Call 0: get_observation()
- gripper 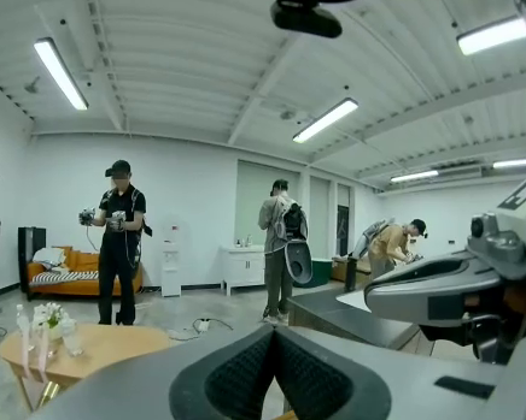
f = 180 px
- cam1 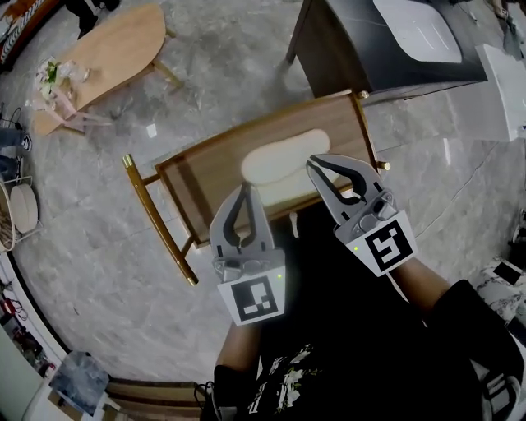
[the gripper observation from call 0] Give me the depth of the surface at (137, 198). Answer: About 147cm from the camera.
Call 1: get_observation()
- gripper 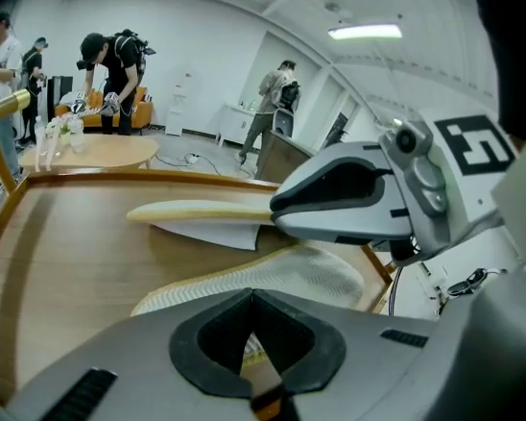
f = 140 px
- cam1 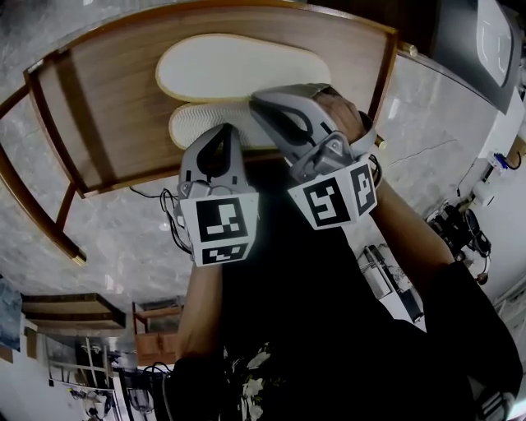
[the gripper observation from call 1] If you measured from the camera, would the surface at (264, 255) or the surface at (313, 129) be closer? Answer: The nearer one is the surface at (264, 255).
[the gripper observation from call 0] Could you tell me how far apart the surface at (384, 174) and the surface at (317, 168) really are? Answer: Close to 164cm.
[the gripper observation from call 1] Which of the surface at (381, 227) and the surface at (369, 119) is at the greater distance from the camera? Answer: the surface at (369, 119)
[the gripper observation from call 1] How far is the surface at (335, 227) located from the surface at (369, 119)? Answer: Straight line: 569cm.
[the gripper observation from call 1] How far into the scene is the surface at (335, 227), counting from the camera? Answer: That's 10cm.
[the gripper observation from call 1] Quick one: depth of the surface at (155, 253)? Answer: It's about 12cm away.
